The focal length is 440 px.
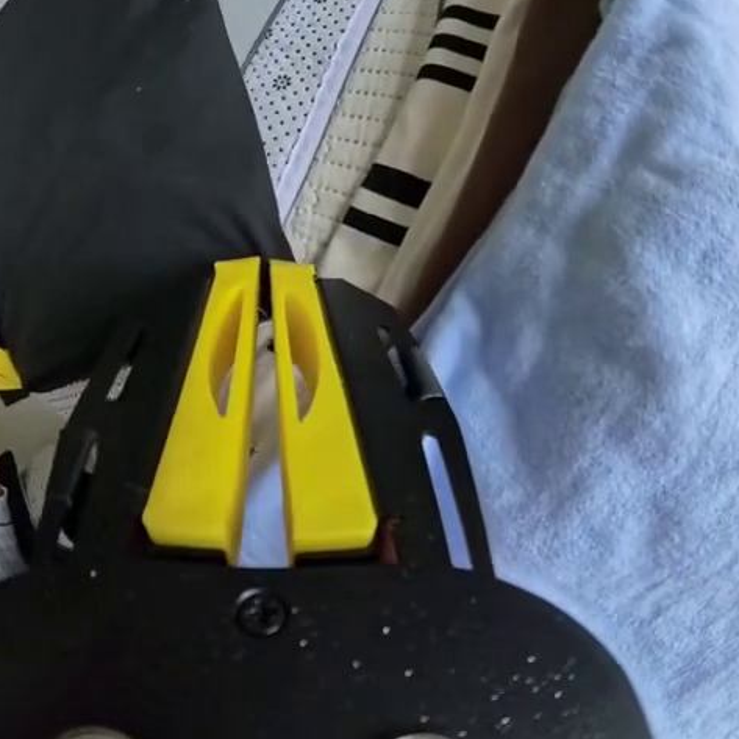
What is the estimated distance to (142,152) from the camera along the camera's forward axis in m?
0.169

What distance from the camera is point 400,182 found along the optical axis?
0.186 m

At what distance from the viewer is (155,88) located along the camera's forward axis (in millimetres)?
168

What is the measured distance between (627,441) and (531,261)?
2.20 inches

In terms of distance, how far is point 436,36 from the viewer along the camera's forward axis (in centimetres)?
16.7

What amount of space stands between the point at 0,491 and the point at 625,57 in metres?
0.703

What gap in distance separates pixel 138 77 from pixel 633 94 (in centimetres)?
21.7

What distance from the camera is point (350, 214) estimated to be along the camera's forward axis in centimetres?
19.6

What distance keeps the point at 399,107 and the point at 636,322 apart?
0.153 metres

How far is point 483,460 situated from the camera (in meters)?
0.131

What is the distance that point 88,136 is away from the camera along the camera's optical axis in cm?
17.4

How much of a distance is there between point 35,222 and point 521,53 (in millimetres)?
255

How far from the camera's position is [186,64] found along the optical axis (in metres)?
0.167

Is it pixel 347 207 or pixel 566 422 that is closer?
pixel 566 422

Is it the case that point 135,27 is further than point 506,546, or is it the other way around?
point 135,27

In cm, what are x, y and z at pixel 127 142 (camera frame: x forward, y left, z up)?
(17.0, 11.4, 10.7)

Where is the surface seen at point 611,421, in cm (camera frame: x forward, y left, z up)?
(10.9, -6.2, -1.5)

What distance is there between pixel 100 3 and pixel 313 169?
18.1 centimetres

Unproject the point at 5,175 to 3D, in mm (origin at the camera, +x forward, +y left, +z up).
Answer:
(192, 223, 113)

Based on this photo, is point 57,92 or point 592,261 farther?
point 57,92

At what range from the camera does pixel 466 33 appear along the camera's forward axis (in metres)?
0.163
